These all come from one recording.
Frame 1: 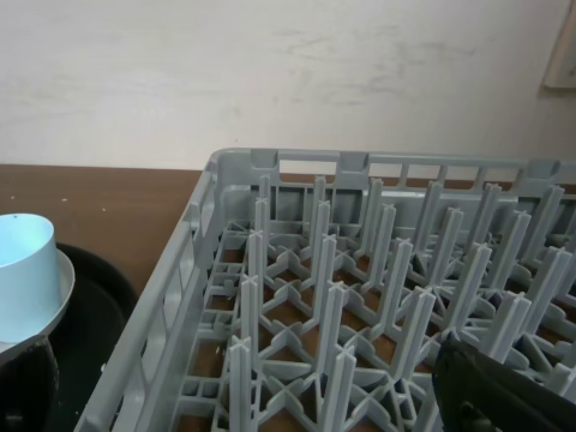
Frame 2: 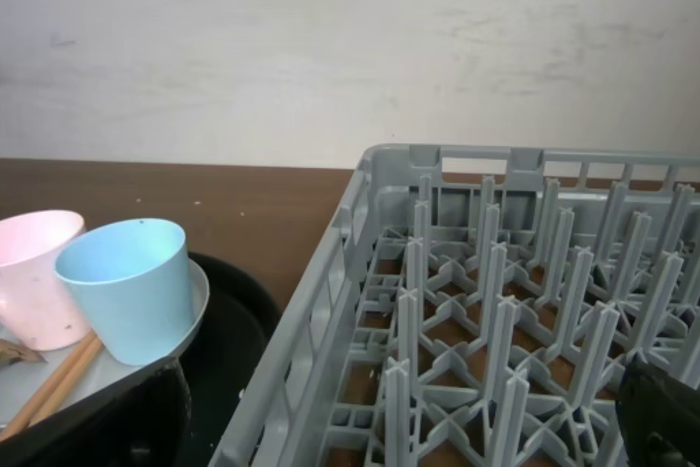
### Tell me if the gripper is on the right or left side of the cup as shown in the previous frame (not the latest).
right

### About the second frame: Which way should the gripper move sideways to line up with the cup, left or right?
left

